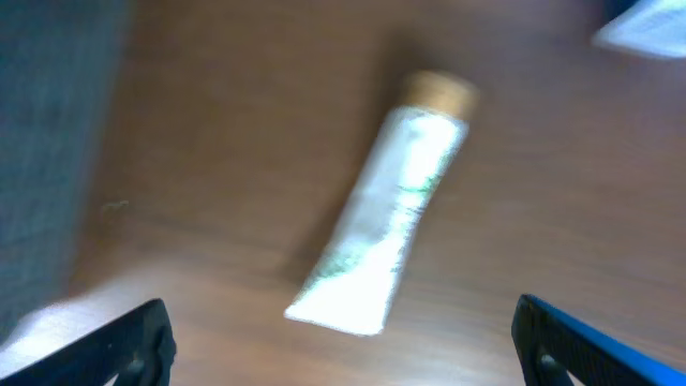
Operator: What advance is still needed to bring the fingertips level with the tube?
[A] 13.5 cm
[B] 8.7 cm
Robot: A
